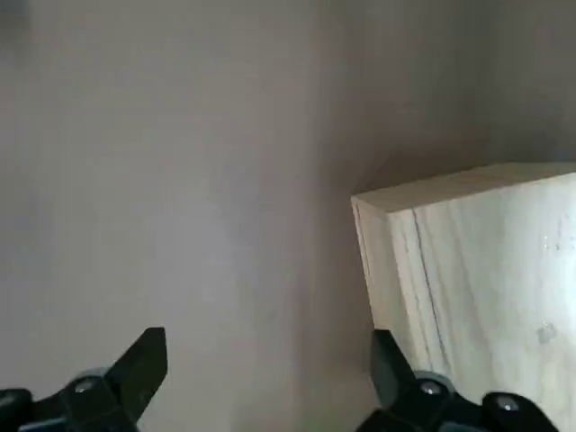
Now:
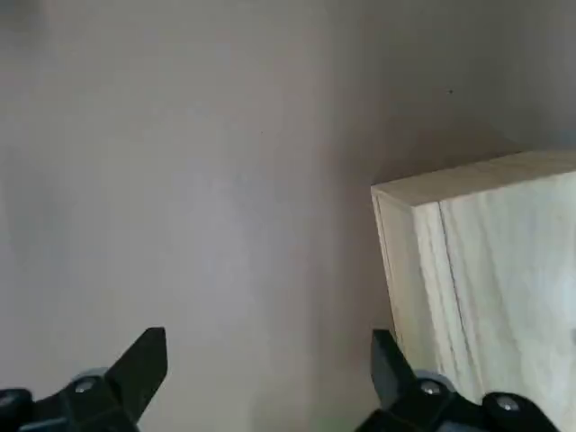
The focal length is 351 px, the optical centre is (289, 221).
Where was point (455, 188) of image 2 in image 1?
[429, 197]
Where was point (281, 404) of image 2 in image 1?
[264, 411]
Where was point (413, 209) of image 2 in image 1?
[389, 216]
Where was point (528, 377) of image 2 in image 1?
[499, 375]
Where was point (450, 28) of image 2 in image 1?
[423, 47]
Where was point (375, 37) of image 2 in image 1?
[354, 54]
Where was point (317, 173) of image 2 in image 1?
[299, 182]
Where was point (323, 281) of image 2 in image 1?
[305, 287]
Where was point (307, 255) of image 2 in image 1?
[289, 262]
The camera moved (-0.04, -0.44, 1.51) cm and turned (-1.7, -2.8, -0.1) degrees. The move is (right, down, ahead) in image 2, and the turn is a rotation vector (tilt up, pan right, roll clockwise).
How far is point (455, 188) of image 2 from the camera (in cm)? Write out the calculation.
Same point in image 1: (429, 197)
Lens distortion: small
Without the rotation = (429, 197) rotated by (1.7, 2.8, 0.1) degrees = (450, 186)
Disparity in x = 450 - 455 = -5 px, too small to triangulate
Depth ≈ 40.2 cm
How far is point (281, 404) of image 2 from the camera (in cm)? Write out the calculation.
Same point in image 1: (264, 411)
Lens distortion: small
Without the rotation = (264, 411) rotated by (1.7, 2.8, 0.1) degrees = (281, 397)
Disparity in y = 397 - 404 = -7 px, too small to triangulate
Depth ≈ 63.9 cm
